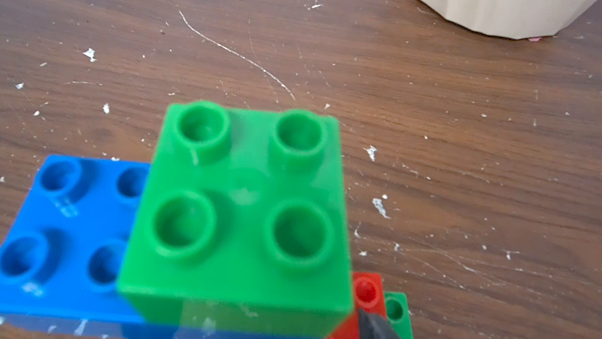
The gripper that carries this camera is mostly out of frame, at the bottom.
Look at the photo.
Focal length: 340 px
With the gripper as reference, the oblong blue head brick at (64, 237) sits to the left.
